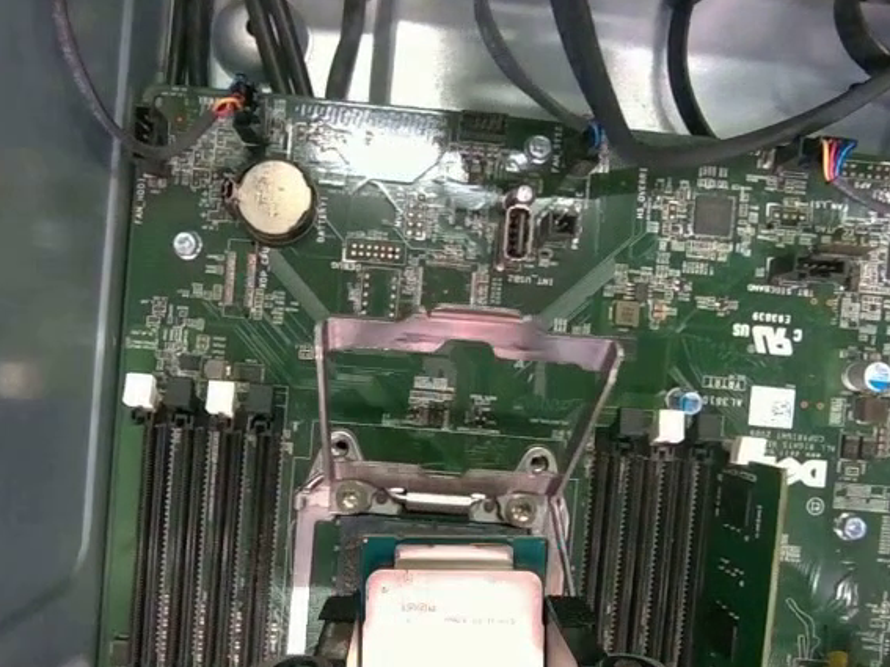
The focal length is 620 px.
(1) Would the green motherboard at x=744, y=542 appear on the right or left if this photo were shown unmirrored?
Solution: right
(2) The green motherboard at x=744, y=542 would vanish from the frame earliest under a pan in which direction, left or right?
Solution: left
